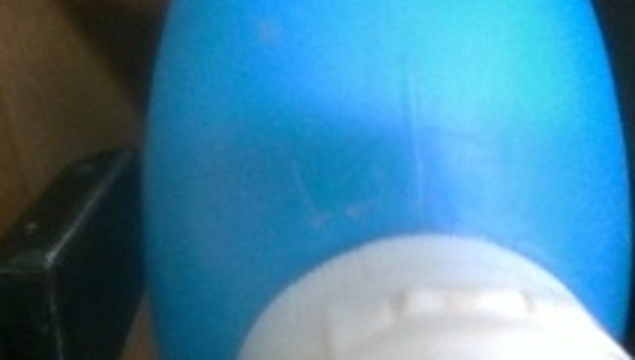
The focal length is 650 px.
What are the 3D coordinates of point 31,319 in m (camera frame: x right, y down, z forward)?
(-0.030, 0.015, 0.066)

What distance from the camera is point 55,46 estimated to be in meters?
0.099

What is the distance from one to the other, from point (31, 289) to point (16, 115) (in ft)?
0.104

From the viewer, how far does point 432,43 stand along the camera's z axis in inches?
2.69

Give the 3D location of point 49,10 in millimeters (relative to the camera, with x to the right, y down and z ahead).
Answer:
(-45, -28, 105)

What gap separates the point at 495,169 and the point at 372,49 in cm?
1.8

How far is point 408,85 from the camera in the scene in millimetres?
67

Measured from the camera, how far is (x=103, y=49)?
0.391 feet

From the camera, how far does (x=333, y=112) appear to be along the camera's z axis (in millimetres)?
68

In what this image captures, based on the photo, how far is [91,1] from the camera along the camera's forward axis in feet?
0.418

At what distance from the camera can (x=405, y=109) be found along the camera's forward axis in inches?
2.65

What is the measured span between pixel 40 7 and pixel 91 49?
0.011 meters

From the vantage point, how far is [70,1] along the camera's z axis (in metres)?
0.115

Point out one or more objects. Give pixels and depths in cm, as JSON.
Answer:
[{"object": "blue bottle", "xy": [387, 100], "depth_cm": 6.7}]

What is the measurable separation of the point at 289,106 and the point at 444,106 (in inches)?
0.63
